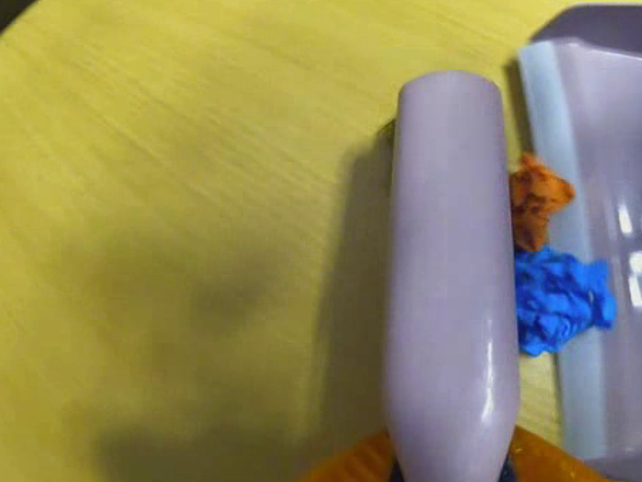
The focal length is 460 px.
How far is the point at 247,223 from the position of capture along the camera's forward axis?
0.577ft

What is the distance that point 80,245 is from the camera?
19.1 centimetres

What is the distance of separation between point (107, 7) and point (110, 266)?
0.19m

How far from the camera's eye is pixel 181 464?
16.1cm

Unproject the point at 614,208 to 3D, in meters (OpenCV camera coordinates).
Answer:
(0.109, -0.014, 0.144)

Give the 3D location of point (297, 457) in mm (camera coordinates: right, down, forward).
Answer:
(-14, 90, 153)

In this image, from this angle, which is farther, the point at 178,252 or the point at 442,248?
the point at 178,252

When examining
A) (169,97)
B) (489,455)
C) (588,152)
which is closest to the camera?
(489,455)

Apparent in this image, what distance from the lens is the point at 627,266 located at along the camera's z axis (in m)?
0.14

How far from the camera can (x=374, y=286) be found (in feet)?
0.53

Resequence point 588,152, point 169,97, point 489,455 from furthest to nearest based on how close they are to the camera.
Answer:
point 169,97, point 588,152, point 489,455

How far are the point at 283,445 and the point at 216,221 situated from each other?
0.328ft

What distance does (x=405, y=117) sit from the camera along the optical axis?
13.8 centimetres

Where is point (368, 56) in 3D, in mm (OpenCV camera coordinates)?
(17, -91, 183)

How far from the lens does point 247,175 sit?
0.18 meters

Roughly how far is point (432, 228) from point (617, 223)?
0.09 m

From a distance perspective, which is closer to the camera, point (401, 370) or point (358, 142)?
point (401, 370)

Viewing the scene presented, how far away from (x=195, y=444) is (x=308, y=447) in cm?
4.8

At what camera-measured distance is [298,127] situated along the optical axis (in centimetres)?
18.1

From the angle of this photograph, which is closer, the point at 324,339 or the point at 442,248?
the point at 442,248

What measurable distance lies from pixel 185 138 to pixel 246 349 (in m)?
0.10

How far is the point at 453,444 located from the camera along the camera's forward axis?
9.2cm

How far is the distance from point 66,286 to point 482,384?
0.18 m
